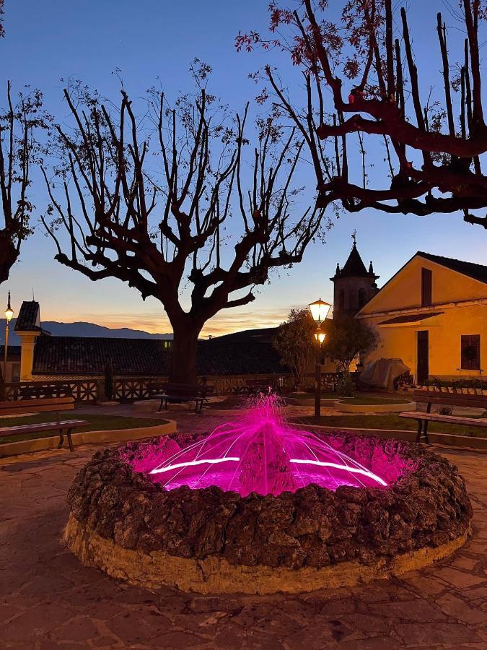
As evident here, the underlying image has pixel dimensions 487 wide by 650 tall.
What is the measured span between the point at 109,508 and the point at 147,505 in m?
0.42

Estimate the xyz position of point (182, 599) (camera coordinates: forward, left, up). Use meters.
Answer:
(3.67, 0.48, -2.15)

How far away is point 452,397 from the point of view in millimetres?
10609

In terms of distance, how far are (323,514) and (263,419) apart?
2.13 meters

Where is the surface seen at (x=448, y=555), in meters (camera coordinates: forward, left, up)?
(4.45, -1.95, -2.18)

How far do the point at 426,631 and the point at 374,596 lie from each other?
1.79ft

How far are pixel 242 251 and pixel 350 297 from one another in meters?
27.9

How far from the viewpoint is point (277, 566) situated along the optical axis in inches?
149

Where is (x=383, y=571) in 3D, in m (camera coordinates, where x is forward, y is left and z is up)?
(4.00, -1.20, -2.11)

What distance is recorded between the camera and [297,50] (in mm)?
7184

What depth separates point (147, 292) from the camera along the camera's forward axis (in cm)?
1731

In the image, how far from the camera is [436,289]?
25.4m

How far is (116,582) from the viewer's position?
395 cm

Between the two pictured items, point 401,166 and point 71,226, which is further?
point 71,226

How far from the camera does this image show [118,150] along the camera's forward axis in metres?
15.8

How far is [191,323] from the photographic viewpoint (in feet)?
57.1

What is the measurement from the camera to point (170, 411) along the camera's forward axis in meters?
16.7

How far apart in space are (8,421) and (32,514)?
7.84 meters

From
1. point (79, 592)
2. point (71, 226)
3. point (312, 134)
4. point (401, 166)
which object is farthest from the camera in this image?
point (71, 226)

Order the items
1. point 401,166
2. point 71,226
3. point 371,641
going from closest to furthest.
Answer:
point 371,641 → point 401,166 → point 71,226

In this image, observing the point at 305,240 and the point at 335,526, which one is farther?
the point at 305,240

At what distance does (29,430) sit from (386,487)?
633 cm
